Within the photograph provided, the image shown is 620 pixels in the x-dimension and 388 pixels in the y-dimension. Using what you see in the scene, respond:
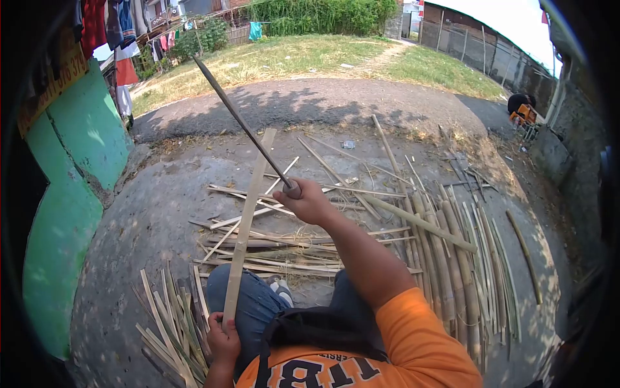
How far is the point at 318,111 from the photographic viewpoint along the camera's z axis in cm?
157.1

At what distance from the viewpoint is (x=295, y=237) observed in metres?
0.930

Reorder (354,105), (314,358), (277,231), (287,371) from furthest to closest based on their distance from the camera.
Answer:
(354,105) → (277,231) → (314,358) → (287,371)

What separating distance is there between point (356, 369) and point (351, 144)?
1.387 m

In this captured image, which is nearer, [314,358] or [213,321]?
[314,358]

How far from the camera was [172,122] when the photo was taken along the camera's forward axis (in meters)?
1.554

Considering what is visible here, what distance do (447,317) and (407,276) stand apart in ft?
2.317

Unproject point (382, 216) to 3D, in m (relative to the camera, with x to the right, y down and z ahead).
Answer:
(0.388, 0.104, 1.031)

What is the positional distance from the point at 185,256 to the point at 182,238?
11.0cm

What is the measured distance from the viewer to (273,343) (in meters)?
0.309

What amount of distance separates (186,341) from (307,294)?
0.623 meters

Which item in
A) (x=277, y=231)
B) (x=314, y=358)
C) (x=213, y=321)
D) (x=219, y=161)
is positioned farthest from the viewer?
(x=219, y=161)

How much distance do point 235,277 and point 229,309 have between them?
82 millimetres

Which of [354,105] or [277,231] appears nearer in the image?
[277,231]

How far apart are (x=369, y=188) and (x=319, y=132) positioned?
0.619m

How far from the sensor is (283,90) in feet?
5.955

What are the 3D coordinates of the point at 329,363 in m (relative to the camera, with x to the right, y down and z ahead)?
(0.033, 0.301, 0.269)

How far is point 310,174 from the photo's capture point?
1.235 meters

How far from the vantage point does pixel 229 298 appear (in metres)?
0.383

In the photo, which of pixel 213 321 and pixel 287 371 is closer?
pixel 287 371

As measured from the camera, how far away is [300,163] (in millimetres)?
1304

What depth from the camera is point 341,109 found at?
5.229 feet

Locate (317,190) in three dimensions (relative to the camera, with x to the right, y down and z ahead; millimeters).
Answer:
(13, -14, 396)
